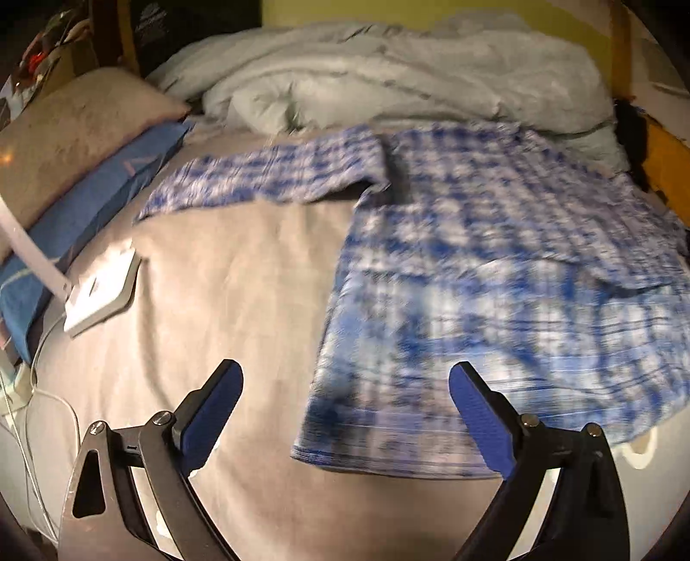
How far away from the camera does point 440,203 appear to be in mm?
277

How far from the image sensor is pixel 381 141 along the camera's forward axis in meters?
0.416

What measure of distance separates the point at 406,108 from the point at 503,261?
0.403m

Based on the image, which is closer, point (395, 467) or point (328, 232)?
point (395, 467)

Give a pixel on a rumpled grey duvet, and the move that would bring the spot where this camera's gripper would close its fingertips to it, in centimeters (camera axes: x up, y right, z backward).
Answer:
(388, 77), offset (44.7, 8.8, -26.4)

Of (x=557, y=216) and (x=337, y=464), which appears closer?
(x=337, y=464)

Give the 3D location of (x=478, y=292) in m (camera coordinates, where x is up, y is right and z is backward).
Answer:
(-0.003, 0.106, -0.189)

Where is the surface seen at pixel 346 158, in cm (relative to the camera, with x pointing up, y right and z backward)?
(17.1, 0.3, -32.0)

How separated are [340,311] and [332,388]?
0.057m

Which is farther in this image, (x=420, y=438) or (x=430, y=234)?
(x=430, y=234)

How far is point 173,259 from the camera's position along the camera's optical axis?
24.7 cm

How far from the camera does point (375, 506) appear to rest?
104 mm

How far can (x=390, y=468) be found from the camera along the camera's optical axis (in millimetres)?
116

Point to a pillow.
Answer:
(73,133)

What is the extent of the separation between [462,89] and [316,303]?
53.9 cm

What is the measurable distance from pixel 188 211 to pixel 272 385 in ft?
0.952

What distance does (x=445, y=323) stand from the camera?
0.572ft

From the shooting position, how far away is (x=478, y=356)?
154 millimetres

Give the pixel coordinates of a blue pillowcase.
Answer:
(86, 207)

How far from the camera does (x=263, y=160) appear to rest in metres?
0.381
